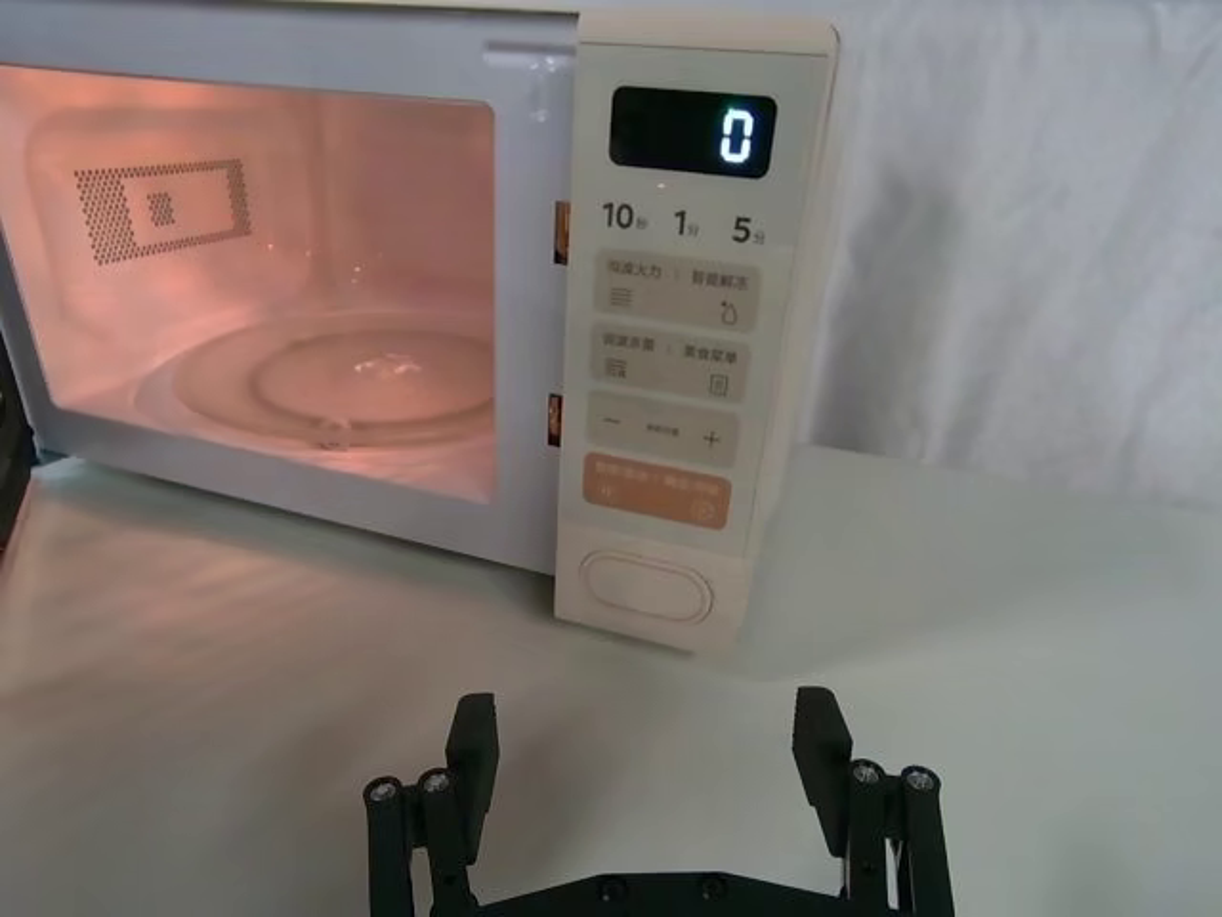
Please tell me the depth of the pill-shaped button as seen from the camera.
around 31.6 centimetres
How long do you think the pill-shaped button is?
around 5.8 centimetres
